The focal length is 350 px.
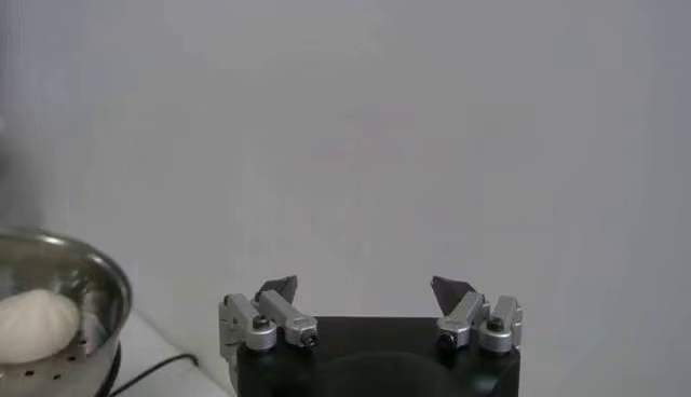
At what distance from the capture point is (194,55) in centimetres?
55.9

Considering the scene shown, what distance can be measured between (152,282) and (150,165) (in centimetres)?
20.8

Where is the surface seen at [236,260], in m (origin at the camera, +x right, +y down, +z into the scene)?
(-0.170, 0.091, 0.533)

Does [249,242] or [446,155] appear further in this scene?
[249,242]

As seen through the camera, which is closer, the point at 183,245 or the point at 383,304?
the point at 383,304

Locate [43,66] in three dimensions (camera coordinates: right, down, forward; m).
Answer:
(-0.685, -0.300, 0.786)

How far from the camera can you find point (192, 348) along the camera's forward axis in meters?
0.582

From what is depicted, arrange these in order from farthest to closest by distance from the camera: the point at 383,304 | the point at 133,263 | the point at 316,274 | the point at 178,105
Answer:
the point at 133,263 → the point at 178,105 → the point at 316,274 → the point at 383,304

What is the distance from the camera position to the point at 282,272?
0.494 m

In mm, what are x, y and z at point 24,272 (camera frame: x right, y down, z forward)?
(-358, 79, 386)

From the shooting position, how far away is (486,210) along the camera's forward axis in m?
0.365

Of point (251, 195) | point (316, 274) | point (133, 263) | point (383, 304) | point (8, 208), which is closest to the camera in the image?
point (383, 304)

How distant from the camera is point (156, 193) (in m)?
0.619

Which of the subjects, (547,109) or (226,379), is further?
(226,379)

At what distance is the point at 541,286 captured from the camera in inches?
13.55

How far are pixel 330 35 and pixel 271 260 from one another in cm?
31.2

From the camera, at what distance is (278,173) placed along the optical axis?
1.608 feet

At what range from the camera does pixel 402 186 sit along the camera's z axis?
0.407m

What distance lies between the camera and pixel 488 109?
0.359m

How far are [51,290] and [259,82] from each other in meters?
0.350

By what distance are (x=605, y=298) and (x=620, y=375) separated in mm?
71

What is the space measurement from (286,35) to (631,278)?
0.473m

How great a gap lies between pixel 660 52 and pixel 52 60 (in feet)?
3.421
